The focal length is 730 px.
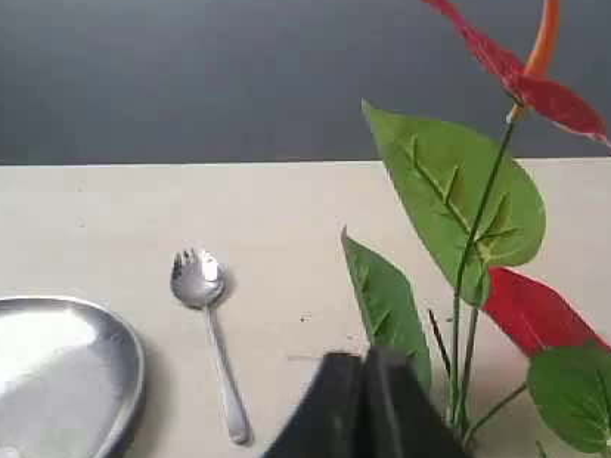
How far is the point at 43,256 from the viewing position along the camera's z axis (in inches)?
24.92

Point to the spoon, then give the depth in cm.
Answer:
[211,337], 49.0 cm

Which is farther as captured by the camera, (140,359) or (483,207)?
(140,359)

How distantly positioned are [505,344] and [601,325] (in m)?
0.06

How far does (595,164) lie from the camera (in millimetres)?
630

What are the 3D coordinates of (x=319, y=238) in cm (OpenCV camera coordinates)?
(1.1, 0.8, 58.7)

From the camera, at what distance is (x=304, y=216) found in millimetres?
625

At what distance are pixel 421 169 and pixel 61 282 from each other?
13.78 inches

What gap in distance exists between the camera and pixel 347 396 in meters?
0.10

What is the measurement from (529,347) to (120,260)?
0.34 metres

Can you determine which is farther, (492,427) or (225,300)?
(225,300)

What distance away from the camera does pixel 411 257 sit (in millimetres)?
541

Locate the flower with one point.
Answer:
(489,226)

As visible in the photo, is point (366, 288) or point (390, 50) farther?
point (390, 50)

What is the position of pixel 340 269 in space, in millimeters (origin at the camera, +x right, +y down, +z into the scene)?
(26, 30, 542)

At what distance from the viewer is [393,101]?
2.933 ft

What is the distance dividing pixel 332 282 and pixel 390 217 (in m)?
0.10

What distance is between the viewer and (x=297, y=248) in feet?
1.90

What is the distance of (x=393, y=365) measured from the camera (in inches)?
4.32
